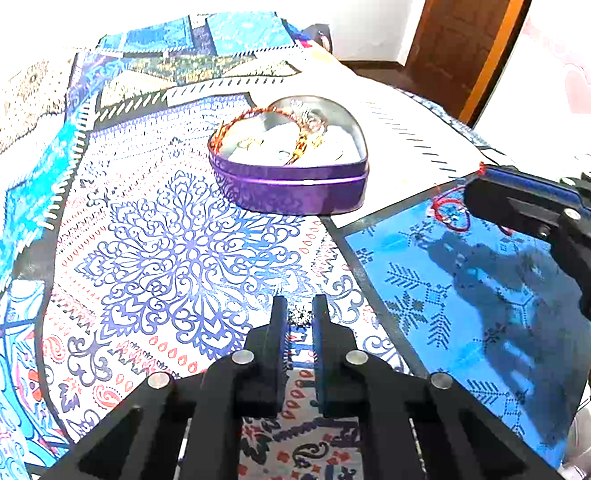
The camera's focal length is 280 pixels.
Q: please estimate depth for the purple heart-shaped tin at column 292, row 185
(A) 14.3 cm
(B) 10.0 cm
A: (A)
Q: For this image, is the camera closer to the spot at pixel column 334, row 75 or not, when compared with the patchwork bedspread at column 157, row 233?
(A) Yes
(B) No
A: (B)
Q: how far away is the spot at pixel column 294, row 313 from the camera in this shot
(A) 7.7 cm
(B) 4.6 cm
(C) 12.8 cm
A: (C)
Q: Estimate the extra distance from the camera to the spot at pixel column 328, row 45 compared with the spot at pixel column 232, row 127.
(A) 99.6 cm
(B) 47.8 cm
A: (A)
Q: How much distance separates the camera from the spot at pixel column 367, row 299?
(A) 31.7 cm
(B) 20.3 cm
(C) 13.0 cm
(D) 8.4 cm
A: (C)
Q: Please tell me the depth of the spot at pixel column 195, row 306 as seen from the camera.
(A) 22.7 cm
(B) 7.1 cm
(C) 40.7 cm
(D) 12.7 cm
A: (D)
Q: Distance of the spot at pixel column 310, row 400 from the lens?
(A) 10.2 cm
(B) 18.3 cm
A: (A)
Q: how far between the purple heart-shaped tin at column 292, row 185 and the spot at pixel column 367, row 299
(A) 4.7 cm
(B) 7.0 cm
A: (B)
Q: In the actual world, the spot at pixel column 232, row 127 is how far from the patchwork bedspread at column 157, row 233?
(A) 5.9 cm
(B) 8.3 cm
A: (B)
